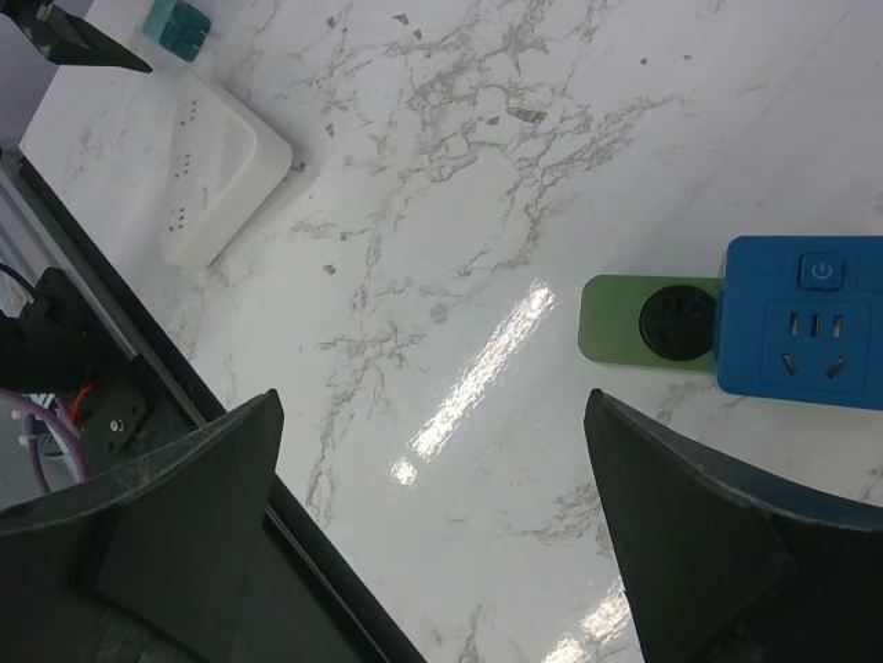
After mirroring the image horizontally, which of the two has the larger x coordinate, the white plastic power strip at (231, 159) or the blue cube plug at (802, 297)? the white plastic power strip
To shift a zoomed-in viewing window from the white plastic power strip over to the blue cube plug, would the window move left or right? right
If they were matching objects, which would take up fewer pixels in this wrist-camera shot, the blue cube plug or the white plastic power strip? the white plastic power strip
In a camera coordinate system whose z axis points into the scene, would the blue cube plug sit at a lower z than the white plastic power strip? yes
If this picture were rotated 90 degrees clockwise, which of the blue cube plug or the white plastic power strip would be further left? the blue cube plug
